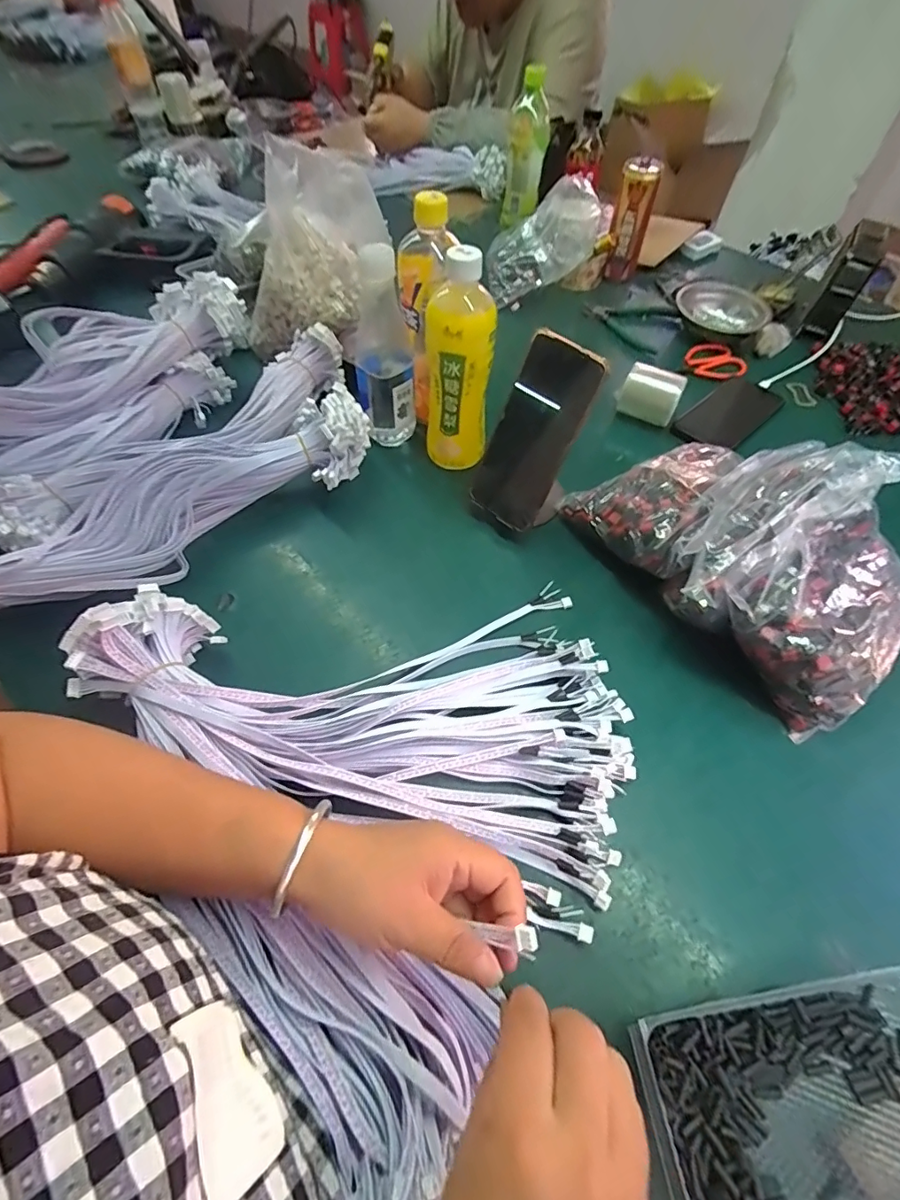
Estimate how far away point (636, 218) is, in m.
0.755
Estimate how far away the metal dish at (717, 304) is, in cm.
74.9
